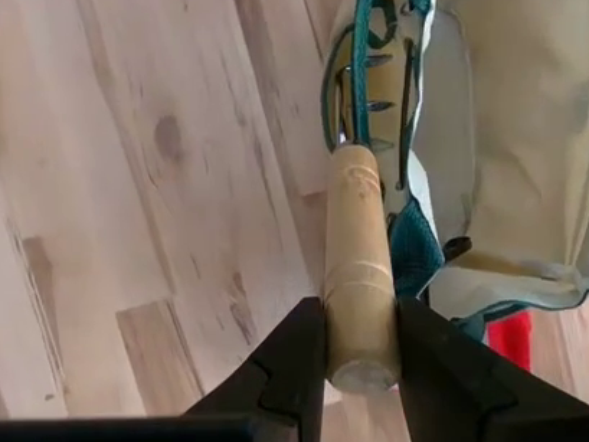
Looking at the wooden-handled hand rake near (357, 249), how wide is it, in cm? approximately 1.5 centimeters
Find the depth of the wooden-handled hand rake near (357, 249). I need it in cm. approximately 11.2 centimeters
